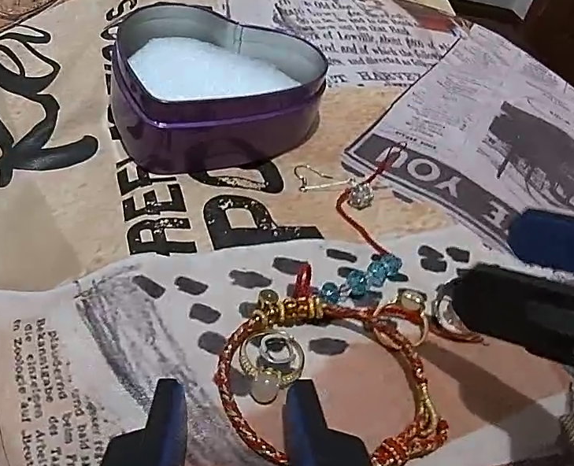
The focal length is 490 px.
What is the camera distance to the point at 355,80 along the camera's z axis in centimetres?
27.5

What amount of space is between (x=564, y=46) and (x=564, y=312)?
2213 millimetres

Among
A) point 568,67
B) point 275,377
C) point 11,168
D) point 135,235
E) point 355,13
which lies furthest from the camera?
point 568,67

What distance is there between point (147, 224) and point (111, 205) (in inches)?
0.93

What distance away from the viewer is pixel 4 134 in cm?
21.5

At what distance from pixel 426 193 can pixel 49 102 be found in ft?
0.62

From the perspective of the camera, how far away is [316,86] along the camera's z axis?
0.21m

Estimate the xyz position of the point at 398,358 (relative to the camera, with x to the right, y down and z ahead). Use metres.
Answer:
(0.035, 0.038, 0.145)

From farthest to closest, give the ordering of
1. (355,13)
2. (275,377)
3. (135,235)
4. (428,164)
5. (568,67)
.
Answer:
(568,67)
(355,13)
(428,164)
(135,235)
(275,377)

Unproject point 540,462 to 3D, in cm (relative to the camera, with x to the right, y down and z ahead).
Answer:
(7.6, 6.4, 11.5)

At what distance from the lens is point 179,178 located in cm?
18.9

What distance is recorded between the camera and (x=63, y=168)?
19.0 cm

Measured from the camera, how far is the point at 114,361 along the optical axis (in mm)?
127

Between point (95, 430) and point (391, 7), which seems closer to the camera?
point (95, 430)

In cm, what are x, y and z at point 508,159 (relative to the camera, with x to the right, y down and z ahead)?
(12.3, -4.2, 24.7)

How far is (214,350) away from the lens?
0.447 ft

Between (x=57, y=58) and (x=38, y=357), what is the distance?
0.683 ft

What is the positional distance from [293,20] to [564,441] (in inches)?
11.15

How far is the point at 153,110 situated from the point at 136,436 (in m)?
0.12

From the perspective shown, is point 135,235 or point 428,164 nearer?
point 135,235

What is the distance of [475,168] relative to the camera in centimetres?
23.4

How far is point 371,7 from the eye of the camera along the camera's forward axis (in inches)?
13.27
